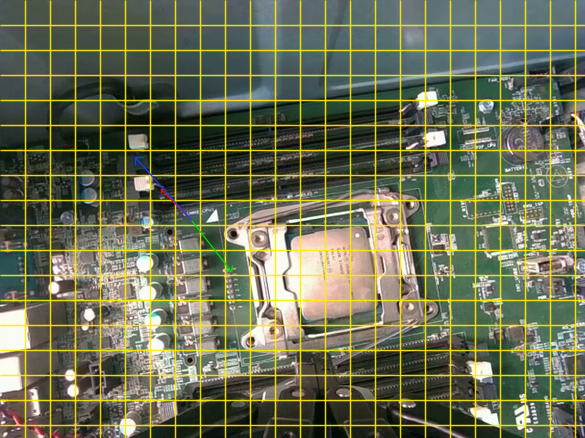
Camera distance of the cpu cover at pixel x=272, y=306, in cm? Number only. 18.0
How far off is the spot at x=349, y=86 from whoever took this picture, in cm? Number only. 18.6
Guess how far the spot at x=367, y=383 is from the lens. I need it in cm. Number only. 18.2
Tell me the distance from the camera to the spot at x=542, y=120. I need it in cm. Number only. 19.8
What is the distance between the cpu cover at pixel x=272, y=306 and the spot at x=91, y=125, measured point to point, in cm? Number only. 12.8
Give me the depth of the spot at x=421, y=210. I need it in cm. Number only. 19.2
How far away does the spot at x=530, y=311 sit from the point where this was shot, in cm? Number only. 19.1
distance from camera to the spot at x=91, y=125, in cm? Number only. 18.0
